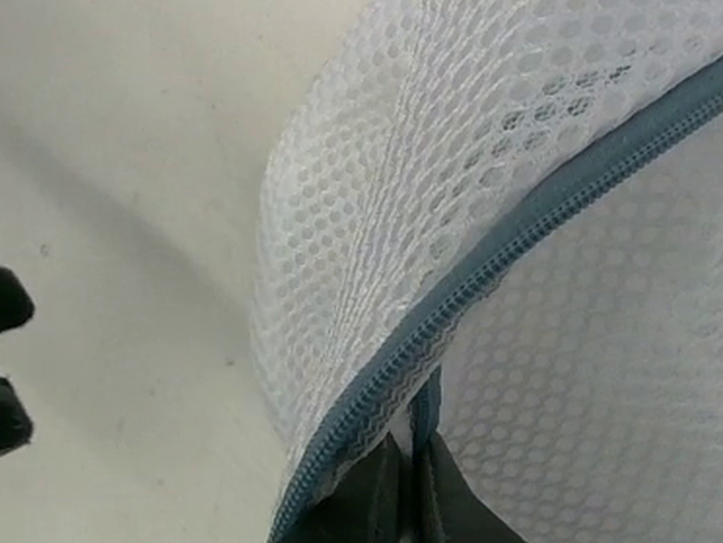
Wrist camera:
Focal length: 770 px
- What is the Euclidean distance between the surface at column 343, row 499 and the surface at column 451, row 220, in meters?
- Roughly 0.04m
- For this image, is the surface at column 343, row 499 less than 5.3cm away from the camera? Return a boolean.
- False
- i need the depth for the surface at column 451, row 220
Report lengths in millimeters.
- Roughly 114mm
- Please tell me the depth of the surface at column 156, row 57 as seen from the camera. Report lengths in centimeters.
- Roughly 24cm
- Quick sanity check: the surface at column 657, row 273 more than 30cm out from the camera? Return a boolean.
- False
